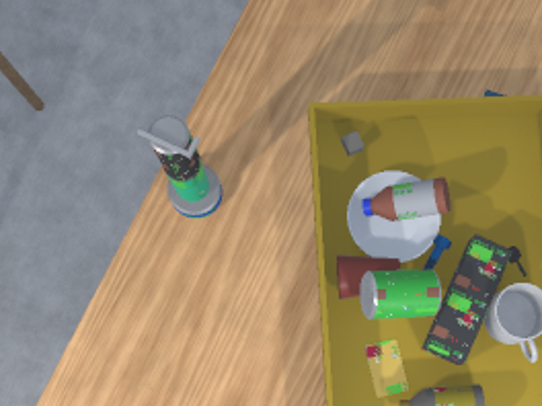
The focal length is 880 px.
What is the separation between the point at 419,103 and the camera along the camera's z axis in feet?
4.70

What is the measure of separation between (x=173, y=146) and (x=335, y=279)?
398mm

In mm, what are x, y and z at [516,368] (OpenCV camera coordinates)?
(401, 269, 1397)

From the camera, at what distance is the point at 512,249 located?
4.726ft

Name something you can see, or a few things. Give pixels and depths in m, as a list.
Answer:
- card (386, 368): 1.405 m
- can (177, 138): 1.192 m

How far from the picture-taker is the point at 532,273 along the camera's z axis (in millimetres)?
1433

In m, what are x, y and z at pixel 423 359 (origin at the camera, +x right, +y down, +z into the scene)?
(0.247, 0.254, 1.406)

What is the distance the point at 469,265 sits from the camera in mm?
1373

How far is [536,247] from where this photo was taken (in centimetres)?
144.3

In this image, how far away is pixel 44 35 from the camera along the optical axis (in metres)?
2.41

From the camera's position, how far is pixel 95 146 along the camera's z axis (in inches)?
92.20

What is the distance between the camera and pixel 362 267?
1.38 meters
